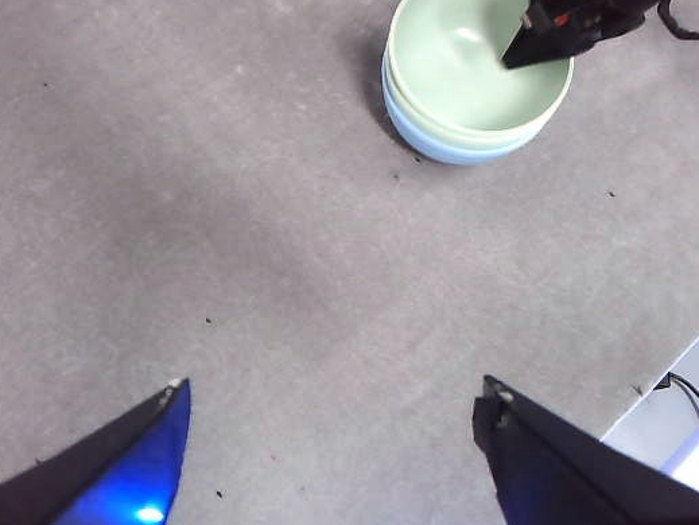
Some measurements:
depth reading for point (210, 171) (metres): 0.494
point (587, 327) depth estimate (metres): 0.486
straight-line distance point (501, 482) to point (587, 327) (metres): 0.415
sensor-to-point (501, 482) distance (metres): 0.105
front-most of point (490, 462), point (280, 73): point (490, 462)
